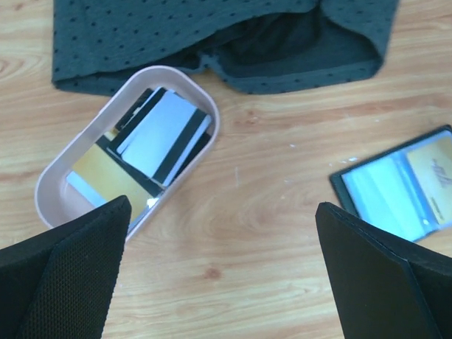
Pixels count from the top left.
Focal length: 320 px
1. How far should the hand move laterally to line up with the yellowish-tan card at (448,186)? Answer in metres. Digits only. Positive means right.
0.24
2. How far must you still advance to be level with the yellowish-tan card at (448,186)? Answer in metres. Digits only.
0.13
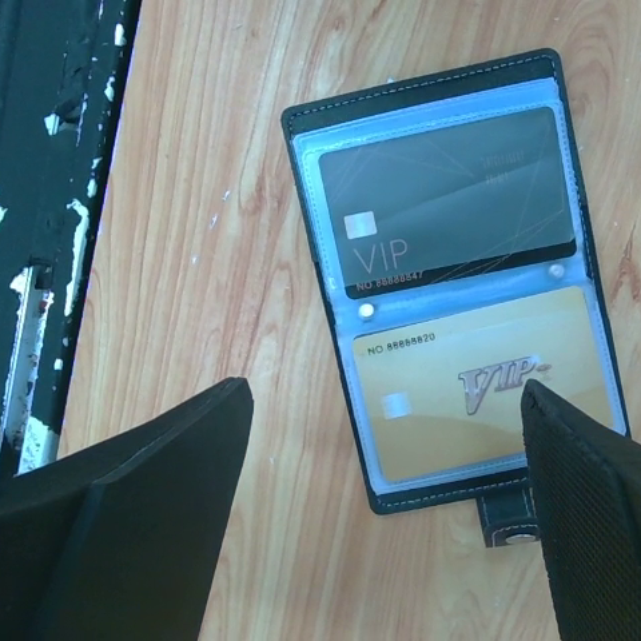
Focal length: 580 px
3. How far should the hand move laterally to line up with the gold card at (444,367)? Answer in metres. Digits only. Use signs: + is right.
0.02
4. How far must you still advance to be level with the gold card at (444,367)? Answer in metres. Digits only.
0.04
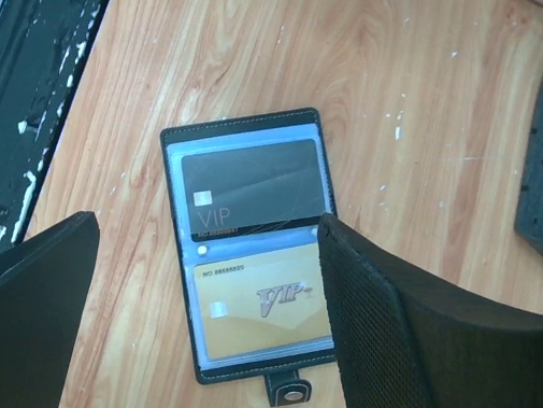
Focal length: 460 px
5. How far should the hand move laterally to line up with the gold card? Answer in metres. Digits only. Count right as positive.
0.03
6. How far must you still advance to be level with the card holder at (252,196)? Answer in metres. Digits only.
0.09
